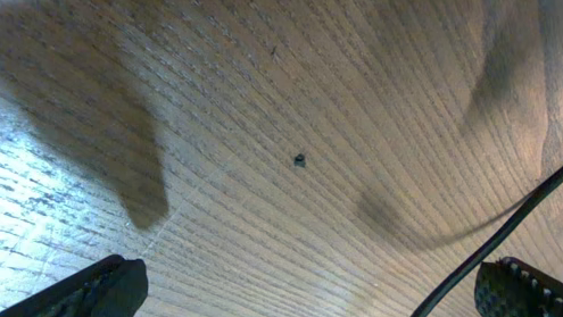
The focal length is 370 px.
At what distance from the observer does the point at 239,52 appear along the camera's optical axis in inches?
3.32

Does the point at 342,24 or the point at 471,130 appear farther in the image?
the point at 471,130

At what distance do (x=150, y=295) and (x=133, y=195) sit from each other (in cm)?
4.4

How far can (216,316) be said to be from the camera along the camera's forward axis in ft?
0.48

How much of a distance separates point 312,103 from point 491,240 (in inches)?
5.28

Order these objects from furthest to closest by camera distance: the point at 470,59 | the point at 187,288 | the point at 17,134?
the point at 187,288, the point at 470,59, the point at 17,134

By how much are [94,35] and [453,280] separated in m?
0.19

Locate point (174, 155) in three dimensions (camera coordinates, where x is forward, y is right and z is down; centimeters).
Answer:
(9.6, -2.7, -0.1)

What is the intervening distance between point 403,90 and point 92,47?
0.256 ft

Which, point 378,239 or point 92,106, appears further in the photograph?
point 378,239

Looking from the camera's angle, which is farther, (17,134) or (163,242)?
(163,242)

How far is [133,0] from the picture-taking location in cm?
7.3

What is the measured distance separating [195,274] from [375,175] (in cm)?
6.9

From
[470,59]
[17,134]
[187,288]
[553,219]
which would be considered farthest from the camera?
[553,219]

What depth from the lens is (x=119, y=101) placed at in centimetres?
8.4

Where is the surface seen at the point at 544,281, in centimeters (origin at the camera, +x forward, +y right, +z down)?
(7.3, 5.5, 2.6)

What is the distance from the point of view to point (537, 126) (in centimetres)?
13.2

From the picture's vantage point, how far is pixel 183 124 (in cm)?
9.2

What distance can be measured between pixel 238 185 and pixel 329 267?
0.06 metres

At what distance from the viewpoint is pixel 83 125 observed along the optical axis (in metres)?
0.09

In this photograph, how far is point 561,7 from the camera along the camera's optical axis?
3.98 inches

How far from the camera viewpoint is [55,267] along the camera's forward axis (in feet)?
0.35

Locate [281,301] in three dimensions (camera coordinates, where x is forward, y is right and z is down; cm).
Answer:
(15.2, 0.0, 5.8)
